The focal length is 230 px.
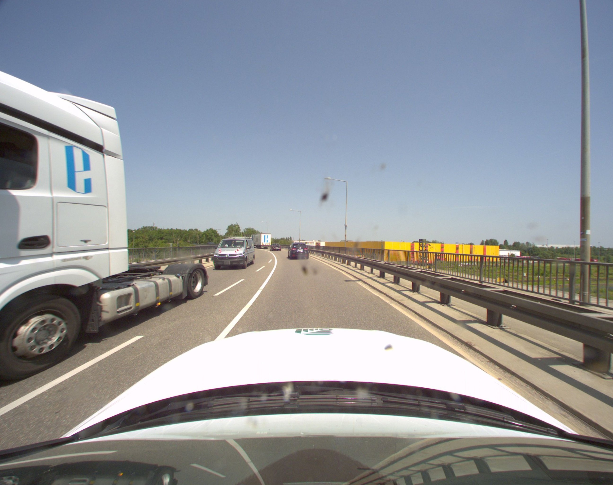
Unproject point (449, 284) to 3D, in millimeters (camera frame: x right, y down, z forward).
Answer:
(2772, 856, 4570)

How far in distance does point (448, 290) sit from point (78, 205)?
20.7ft

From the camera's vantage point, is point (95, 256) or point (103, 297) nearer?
point (95, 256)

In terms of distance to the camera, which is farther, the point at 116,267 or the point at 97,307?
the point at 116,267

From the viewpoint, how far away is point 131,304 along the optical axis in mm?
4205

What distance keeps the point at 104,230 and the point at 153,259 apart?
1.16 meters

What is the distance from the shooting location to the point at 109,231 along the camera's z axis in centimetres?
371

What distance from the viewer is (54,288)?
2875mm

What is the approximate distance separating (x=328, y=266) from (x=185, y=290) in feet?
31.2

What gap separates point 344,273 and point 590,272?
24.4ft

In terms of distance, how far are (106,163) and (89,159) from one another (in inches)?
9.9

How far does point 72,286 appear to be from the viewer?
311 cm

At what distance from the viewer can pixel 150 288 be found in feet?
15.7

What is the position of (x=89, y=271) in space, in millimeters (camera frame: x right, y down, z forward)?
(-3220, 443, 3345)

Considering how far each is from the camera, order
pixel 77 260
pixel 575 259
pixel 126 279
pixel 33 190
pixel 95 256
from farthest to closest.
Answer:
pixel 575 259 > pixel 126 279 > pixel 95 256 > pixel 77 260 > pixel 33 190

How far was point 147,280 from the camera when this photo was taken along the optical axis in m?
4.59

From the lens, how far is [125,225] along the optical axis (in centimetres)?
402

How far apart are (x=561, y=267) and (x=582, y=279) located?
0.38m

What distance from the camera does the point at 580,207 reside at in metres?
5.18

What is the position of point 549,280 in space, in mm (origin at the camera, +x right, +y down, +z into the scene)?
(5760, 951, 5545)

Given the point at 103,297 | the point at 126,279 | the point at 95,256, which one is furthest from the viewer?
the point at 126,279

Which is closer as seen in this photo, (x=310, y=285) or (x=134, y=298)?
(x=134, y=298)

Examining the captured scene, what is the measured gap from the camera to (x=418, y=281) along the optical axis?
224 inches
